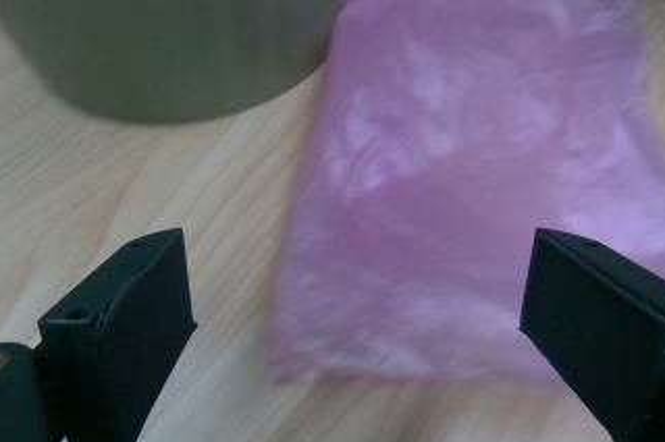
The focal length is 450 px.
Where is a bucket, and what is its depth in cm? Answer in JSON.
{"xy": [163, 50], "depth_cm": 16.9}
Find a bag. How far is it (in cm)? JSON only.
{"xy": [472, 187], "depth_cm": 17.6}
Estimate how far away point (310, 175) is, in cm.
18.3
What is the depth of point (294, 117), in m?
0.205
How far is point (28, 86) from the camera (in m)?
0.217
